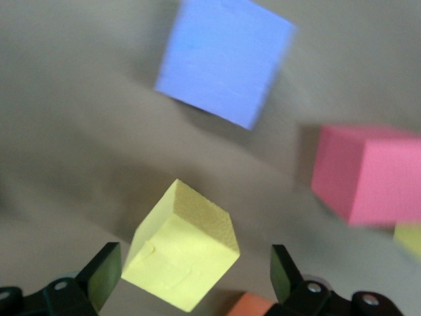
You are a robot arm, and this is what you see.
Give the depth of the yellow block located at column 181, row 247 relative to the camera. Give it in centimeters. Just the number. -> 17.2
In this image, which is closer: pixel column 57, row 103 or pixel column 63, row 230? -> pixel column 57, row 103
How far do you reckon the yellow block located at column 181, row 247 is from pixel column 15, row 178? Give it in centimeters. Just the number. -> 15.0
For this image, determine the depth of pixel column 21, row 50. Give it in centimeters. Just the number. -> 17.9
